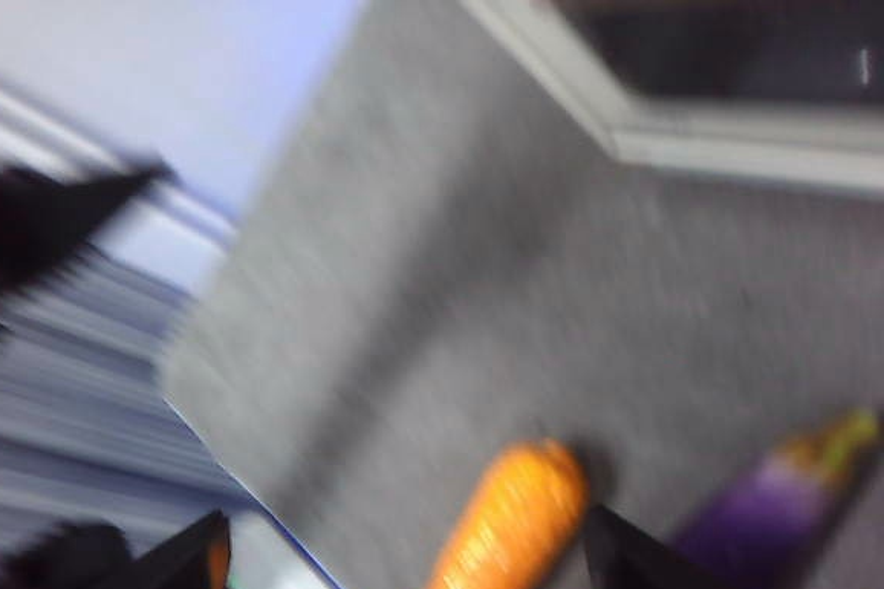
Prompt: Suppose the robot spins its wrist half a turn around the camera's viewing axis. Would the orange carrot then appear right or left of the eggplant?
[1] right
[2] left
Response: [1]

Prompt: If someone named the wrong side of the eggplant for the orange carrot from the camera's view, which side would a correction say: right or left?
[1] right
[2] left
Response: [2]

